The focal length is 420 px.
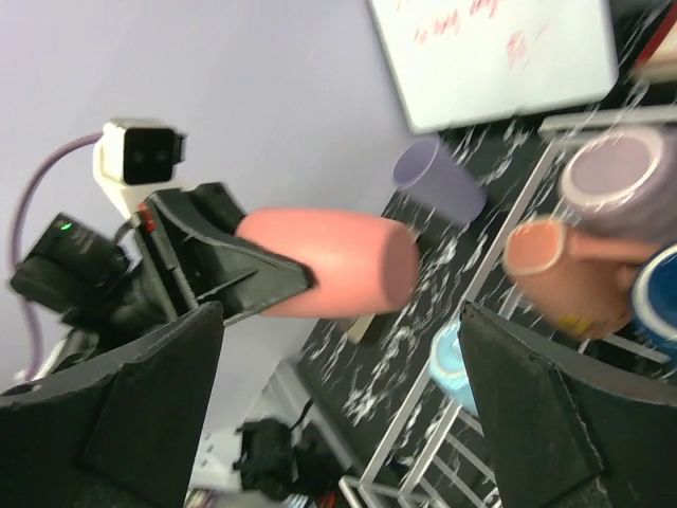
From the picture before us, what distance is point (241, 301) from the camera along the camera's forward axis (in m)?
0.262

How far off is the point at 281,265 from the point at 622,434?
0.196 meters

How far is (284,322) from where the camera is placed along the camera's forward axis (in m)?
0.846

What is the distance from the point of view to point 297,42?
0.733m

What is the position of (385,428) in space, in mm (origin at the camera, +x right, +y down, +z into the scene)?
(58, 229, 559)

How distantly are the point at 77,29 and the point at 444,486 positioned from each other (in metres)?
0.787

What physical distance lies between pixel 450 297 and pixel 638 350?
0.802ft

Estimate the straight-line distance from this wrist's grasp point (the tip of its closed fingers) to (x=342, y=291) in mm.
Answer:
89

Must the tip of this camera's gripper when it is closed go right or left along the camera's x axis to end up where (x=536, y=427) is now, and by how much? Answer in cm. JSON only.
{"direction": "right", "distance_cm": 4.4}

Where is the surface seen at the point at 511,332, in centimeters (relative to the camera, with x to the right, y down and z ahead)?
(4.4, 1.9, 10.8)

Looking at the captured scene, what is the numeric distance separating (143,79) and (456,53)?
49.9 centimetres

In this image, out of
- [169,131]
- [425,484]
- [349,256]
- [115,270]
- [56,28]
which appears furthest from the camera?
[56,28]

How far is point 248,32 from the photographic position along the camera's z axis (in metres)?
0.696

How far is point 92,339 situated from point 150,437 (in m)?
0.297

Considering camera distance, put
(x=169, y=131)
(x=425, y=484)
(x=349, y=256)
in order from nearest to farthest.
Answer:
(x=349, y=256)
(x=169, y=131)
(x=425, y=484)

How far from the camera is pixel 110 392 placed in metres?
0.079

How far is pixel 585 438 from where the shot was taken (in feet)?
0.232

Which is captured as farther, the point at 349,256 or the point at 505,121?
the point at 505,121

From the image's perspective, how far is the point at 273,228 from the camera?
0.866ft

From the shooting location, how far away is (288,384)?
2.642 feet

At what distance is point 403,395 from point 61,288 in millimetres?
421

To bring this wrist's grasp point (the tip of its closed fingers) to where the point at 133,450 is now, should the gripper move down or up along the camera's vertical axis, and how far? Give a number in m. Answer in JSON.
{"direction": "down", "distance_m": 0.022}

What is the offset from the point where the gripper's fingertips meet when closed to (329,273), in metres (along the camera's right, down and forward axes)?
(-0.006, -0.011, 0.090)

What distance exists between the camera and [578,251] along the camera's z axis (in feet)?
1.001

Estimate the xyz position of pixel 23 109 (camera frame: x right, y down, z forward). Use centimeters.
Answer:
(-46.7, -21.8, 59.9)

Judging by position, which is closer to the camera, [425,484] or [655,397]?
[655,397]
